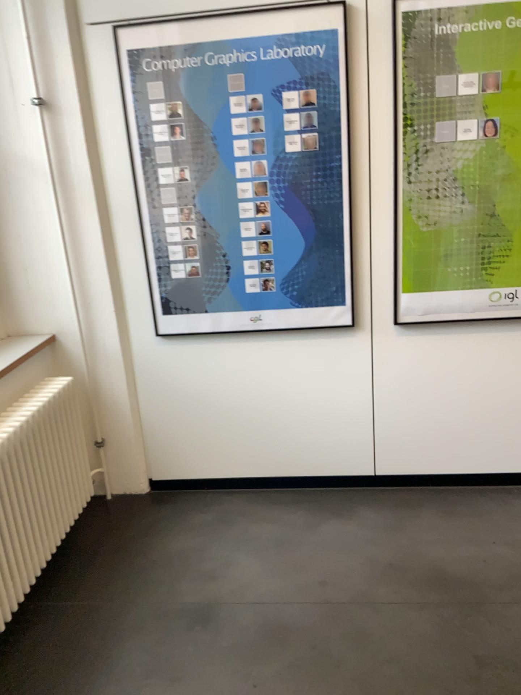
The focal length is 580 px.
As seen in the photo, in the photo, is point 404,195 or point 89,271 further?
point 89,271

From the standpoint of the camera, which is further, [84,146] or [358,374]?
[358,374]

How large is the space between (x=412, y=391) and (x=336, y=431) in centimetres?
41

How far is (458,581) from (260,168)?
1812 millimetres

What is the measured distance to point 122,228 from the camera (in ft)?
8.43

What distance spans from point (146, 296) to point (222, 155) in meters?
0.71

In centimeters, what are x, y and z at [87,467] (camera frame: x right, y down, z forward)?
(-81, 60, 273)

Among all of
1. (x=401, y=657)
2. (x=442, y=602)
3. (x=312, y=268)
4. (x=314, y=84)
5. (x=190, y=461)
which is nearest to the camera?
(x=401, y=657)

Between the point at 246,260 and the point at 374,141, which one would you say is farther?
the point at 246,260

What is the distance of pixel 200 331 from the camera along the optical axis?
2686 millimetres

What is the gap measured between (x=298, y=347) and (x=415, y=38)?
1342 mm

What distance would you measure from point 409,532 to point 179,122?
1.99 metres

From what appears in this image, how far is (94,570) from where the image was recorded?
7.92 feet

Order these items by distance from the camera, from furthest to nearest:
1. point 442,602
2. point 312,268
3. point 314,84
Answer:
point 312,268, point 314,84, point 442,602

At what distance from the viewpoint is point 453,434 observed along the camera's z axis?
2746 millimetres

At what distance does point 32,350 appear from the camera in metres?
2.53

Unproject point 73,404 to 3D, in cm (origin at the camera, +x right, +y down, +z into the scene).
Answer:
(-82, 29, 257)

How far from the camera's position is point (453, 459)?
2787 mm

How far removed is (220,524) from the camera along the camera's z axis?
8.80 ft

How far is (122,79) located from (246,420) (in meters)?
1.60

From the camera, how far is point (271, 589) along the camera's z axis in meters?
2.25

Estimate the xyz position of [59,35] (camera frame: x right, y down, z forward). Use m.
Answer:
(-0.80, -1.22, 2.33)

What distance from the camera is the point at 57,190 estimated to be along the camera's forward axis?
252 cm
